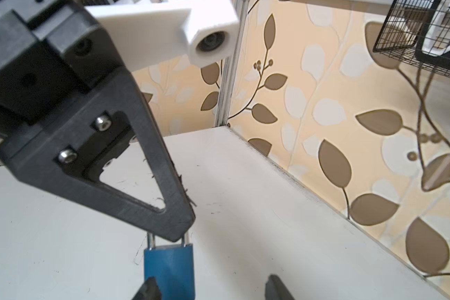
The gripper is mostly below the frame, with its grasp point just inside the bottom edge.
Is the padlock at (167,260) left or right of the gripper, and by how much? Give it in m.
0.021m left to line up with the padlock at (167,260).
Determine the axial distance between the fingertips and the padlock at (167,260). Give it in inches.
Roughly 0.7in.
